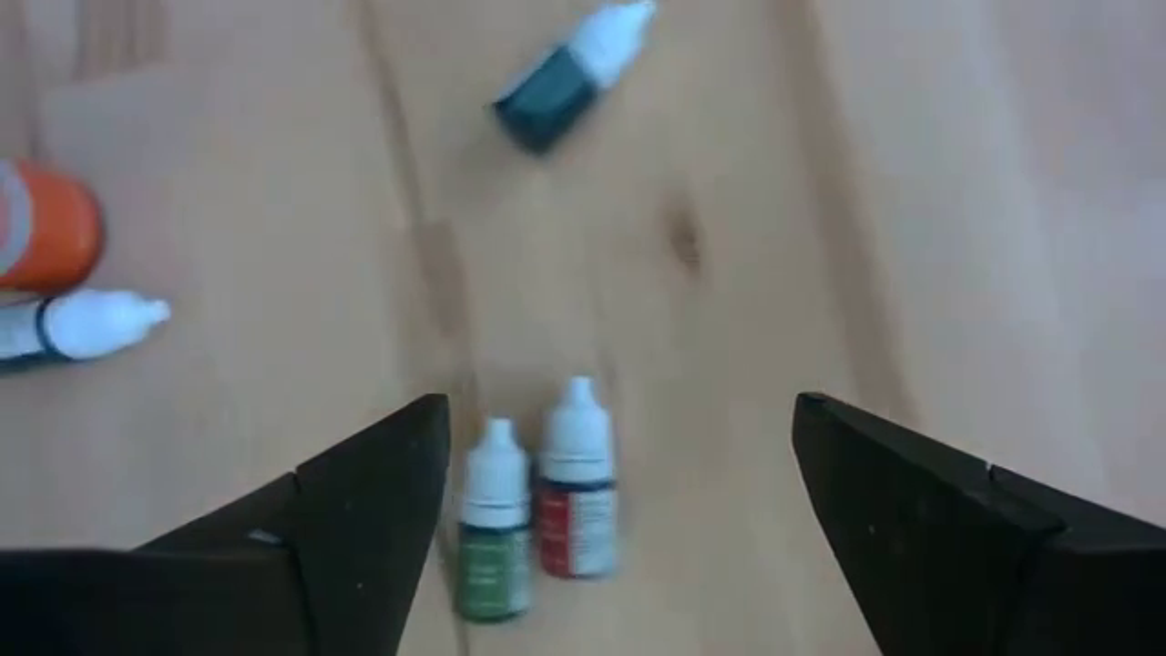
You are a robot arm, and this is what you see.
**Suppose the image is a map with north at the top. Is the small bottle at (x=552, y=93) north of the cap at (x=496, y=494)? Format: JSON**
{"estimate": "yes"}

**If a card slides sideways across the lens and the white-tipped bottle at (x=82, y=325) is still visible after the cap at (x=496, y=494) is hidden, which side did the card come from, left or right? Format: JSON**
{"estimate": "right"}

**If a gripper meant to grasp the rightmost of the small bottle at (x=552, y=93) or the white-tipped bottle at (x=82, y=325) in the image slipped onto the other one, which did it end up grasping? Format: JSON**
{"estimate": "the white-tipped bottle"}

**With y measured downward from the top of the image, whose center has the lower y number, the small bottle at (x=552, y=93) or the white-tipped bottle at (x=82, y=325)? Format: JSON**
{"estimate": "the small bottle"}

